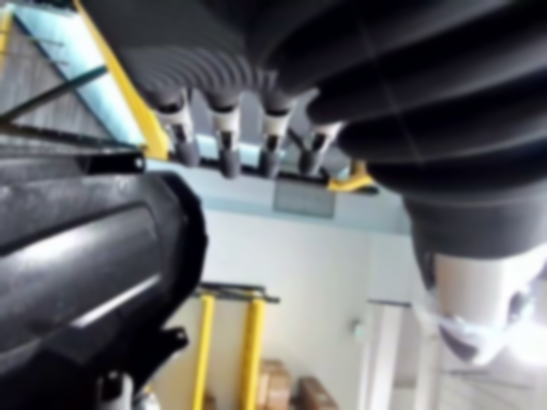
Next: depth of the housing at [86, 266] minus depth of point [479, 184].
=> Around 112mm.
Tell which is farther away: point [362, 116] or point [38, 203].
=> Point [38, 203].
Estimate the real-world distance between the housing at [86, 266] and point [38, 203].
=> Around 48mm.
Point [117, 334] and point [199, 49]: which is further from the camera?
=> Point [117, 334].
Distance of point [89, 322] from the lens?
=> Around 172mm.
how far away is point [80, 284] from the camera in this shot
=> Around 170mm.
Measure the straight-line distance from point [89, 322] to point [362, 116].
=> Around 206mm.
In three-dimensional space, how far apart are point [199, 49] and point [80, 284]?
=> Around 174mm.
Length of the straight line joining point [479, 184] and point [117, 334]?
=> Around 227mm.
